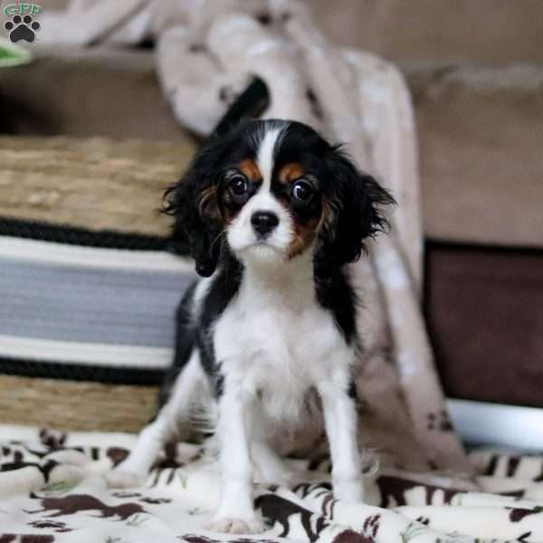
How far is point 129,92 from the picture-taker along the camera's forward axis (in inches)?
93.0

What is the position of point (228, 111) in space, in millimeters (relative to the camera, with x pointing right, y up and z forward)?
(-89, 329, 2062)

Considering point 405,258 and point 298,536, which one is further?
point 405,258

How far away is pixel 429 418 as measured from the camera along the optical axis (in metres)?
2.05

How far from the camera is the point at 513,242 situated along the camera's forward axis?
7.00ft

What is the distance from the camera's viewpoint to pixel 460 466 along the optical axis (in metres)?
1.98

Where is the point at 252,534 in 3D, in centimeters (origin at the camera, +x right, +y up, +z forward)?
(-3, -38, 143)

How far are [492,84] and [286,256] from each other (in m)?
1.10

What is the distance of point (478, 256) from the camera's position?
2219 mm

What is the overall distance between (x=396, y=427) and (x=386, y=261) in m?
0.35

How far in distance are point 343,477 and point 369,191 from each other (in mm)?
440

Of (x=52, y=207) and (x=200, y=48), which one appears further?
(x=200, y=48)

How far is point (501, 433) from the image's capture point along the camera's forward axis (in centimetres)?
223

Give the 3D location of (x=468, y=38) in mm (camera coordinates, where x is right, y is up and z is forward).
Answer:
(594, 704, 3020)

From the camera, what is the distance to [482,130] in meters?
2.18

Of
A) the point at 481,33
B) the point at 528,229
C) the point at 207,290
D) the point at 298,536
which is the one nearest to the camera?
the point at 298,536

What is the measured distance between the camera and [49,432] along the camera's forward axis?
1.95 metres

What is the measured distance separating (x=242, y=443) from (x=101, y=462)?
41 cm

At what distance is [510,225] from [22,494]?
114cm

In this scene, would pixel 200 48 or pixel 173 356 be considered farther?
pixel 200 48

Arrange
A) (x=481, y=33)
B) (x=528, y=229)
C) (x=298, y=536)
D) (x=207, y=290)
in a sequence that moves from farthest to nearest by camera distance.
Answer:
(x=481, y=33) > (x=528, y=229) > (x=207, y=290) > (x=298, y=536)

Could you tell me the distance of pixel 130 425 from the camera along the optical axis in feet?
6.64

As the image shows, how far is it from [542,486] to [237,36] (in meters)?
1.16
